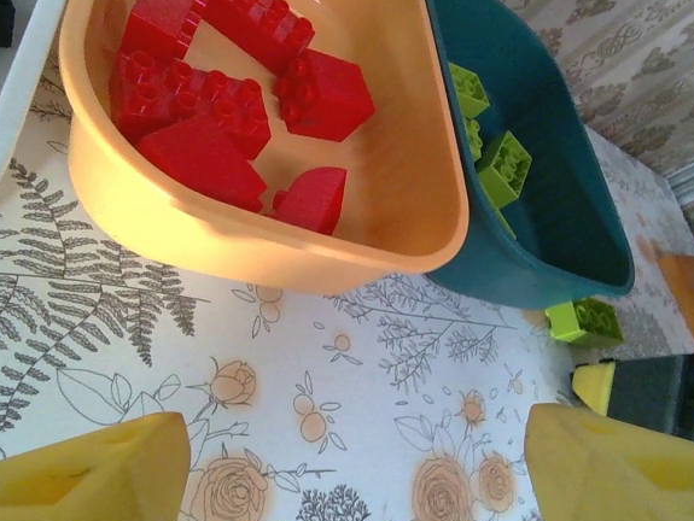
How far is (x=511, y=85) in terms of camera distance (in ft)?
1.318

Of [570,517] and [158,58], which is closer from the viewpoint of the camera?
[570,517]

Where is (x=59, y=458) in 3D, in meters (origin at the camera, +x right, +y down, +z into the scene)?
(-0.045, 0.031, 0.073)

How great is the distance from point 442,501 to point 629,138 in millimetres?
621

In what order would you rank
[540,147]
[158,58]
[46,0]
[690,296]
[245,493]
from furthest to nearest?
1. [690,296]
2. [540,147]
3. [158,58]
4. [245,493]
5. [46,0]

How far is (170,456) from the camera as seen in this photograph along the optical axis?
0.087m

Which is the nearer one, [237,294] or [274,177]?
[237,294]

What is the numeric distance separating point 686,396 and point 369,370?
0.177 metres

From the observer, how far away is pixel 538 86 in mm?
389

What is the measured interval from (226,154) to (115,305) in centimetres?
6.9

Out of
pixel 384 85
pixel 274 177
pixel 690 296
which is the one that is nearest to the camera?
pixel 274 177

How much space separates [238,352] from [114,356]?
46 mm

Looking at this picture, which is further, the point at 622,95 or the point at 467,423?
the point at 622,95

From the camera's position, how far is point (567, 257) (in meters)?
0.336

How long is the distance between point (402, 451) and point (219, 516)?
9.0 cm

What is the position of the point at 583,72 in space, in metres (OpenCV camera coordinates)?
(0.270, -0.214, 0.532)

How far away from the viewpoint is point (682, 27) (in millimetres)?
486

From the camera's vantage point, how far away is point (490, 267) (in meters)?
0.234

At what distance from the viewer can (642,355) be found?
0.416 metres

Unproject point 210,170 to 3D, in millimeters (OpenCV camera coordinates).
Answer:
(-51, -33, 175)

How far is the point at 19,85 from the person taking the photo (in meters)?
0.114

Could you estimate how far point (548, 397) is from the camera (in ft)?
0.998

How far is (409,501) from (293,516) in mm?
60
